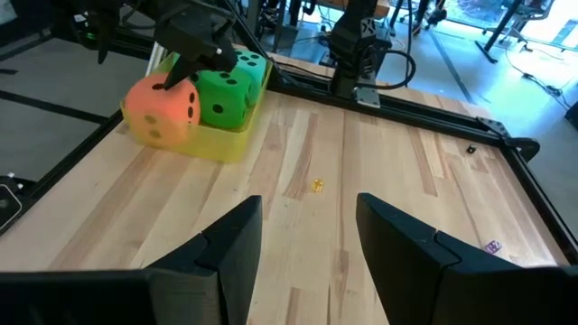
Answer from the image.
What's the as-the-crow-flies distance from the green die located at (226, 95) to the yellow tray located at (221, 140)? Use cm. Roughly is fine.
Approximately 8 centimetres.
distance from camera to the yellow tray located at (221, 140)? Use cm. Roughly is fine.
The yellow tray located at (221, 140) sits about 42 centimetres away.
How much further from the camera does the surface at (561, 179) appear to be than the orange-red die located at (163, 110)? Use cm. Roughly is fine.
Looks like 166 centimetres.
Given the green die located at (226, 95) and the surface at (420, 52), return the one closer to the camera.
Closer: the green die located at (226, 95)
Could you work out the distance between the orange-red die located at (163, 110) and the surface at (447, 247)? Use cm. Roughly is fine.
I'd say 40 centimetres.
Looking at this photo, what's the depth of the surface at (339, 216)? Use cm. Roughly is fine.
Depth: 42 centimetres.
